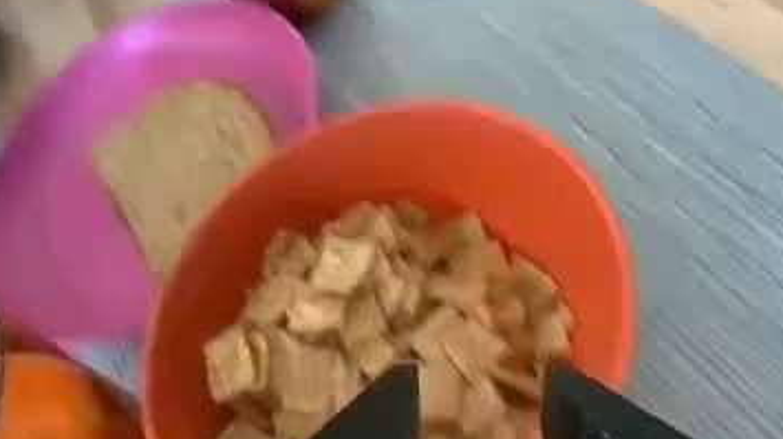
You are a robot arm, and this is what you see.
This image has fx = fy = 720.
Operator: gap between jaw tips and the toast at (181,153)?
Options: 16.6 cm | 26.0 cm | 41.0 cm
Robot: 26.0 cm
